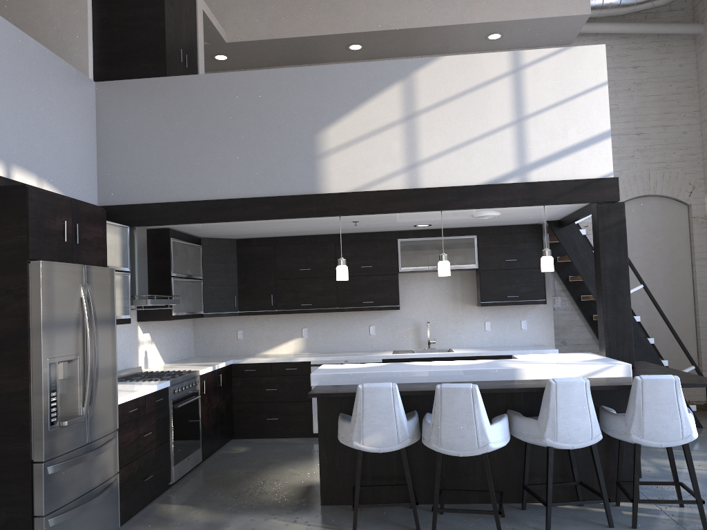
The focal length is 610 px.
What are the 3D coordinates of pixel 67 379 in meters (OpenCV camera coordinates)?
(-1.70, 0.62, 3.63)

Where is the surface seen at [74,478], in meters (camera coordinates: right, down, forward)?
(-1.62, 1.19, 3.56)

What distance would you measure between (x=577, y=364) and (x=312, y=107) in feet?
9.70

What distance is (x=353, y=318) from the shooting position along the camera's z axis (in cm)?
741

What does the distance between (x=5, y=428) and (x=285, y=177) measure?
2827 mm

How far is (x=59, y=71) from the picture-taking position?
4.81m

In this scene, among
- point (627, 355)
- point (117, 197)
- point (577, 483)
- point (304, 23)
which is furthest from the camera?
point (304, 23)

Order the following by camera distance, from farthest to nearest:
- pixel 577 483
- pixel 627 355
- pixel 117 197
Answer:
pixel 117 197 > pixel 627 355 > pixel 577 483

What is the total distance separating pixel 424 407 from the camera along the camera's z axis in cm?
443

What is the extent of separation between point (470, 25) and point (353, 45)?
55.7 inches

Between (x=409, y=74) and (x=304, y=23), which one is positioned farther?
(x=304, y=23)

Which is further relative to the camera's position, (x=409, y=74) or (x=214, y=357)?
(x=214, y=357)

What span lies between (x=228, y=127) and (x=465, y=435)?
323cm

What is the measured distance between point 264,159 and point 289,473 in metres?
2.73

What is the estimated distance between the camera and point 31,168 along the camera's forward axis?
173 inches

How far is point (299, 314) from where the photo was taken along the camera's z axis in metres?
7.48

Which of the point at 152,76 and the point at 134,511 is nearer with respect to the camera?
the point at 134,511

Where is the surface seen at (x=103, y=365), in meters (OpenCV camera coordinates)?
(-1.61, 0.59, 3.94)

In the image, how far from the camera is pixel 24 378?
330cm

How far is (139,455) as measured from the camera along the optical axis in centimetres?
447

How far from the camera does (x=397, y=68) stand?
5.14 metres

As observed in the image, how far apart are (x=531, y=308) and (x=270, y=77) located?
4.03 metres

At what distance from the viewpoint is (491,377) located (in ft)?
14.4
